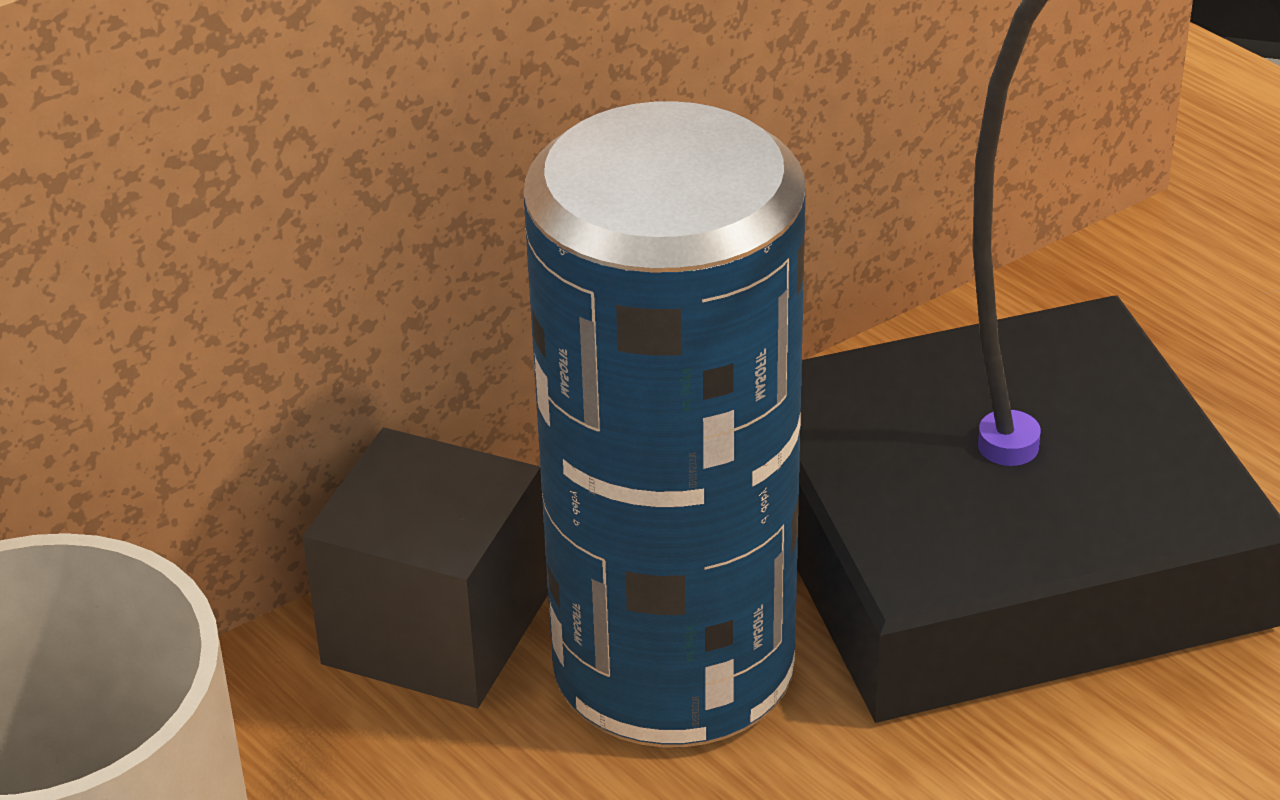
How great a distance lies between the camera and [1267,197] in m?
0.701

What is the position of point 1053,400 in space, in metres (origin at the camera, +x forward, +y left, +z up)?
(0.588, -0.095, 0.000)

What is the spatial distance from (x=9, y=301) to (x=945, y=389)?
8.49 inches

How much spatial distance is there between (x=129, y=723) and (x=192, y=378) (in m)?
0.074

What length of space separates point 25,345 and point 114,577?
56 millimetres

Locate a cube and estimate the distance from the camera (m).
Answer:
(428, 566), 0.538 m

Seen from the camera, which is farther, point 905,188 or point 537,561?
point 905,188

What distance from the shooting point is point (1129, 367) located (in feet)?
1.959

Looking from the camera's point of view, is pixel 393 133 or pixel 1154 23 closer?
pixel 393 133

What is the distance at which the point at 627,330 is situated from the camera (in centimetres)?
47.3

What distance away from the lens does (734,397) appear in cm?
48.6

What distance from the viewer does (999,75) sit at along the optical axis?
1.595ft

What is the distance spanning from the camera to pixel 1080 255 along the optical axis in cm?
68.2

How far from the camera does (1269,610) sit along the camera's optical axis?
1.856 ft

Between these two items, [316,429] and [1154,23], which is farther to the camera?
[1154,23]

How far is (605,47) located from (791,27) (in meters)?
0.053

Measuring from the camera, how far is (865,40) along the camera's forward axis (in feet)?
1.973

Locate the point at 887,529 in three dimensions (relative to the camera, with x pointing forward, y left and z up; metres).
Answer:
(0.556, -0.054, -0.028)
